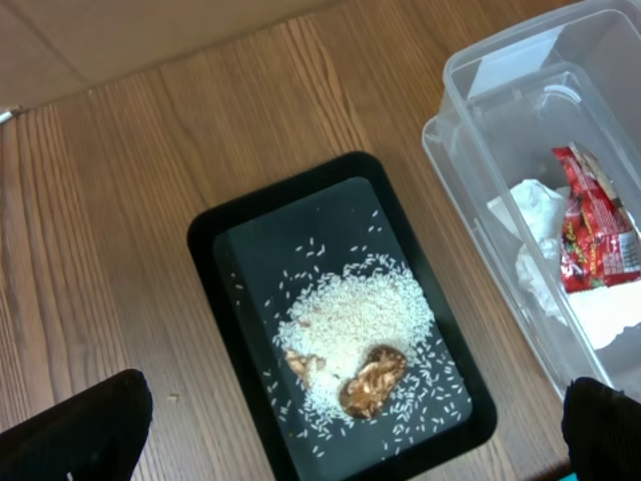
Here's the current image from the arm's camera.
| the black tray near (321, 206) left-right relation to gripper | left |
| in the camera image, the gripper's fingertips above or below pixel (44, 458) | above |
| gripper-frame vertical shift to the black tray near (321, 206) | down by 0.082 m |
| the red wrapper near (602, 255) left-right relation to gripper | right |
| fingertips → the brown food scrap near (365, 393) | 0.302 m |
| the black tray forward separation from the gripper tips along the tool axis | 0.324 m |
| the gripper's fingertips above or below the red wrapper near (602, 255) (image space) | below |
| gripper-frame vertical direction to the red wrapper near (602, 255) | down |
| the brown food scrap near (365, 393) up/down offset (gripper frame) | down by 0.214 m |
